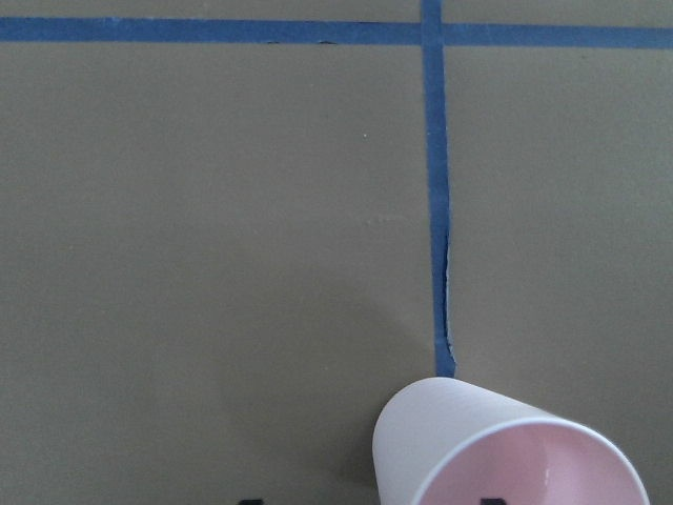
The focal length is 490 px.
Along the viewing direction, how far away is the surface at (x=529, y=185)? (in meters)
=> I'd estimate 0.228 meters.
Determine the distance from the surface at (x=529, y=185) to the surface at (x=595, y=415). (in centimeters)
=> roughly 11.4 centimeters
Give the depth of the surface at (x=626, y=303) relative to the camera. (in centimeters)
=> I'd estimate 23.5 centimeters.
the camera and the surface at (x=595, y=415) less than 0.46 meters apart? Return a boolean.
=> true
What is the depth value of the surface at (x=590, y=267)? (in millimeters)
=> Its depth is about 232 millimeters.
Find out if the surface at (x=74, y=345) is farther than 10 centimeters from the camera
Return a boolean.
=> true
